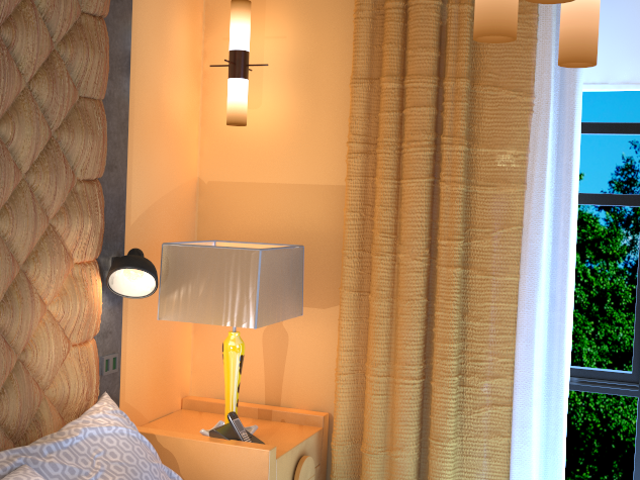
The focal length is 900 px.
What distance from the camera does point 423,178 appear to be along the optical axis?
358 cm

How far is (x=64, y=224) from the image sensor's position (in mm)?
3058

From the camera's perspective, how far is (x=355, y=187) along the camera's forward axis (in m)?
3.70

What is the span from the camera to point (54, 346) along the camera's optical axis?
118 inches

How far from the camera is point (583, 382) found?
12.6ft

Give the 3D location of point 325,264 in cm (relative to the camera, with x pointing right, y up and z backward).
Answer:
(2, -11, -396)

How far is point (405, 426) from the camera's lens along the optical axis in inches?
142

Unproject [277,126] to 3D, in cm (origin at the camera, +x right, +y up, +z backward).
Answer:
(-19, 51, -402)

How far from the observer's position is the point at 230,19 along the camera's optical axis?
409cm

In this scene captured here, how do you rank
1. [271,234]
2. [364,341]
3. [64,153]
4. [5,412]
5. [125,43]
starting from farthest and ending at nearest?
1. [271,234]
2. [364,341]
3. [125,43]
4. [64,153]
5. [5,412]

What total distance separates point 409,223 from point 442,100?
1.70ft

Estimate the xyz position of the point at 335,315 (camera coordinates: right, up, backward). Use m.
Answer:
(0.07, -0.33, -3.95)

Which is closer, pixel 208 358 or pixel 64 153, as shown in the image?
pixel 64 153

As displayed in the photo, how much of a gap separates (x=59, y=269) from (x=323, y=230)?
4.29ft

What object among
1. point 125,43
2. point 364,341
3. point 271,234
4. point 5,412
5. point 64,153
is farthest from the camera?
point 271,234

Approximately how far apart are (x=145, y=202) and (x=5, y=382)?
1.11 meters

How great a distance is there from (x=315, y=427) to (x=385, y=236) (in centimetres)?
90

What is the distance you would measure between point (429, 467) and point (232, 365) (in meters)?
0.89

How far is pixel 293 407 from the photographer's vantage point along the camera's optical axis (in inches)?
159

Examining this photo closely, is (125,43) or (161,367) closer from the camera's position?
(125,43)

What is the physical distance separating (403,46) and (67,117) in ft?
4.54

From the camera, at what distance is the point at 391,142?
363 centimetres

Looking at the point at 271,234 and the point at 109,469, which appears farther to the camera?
the point at 271,234
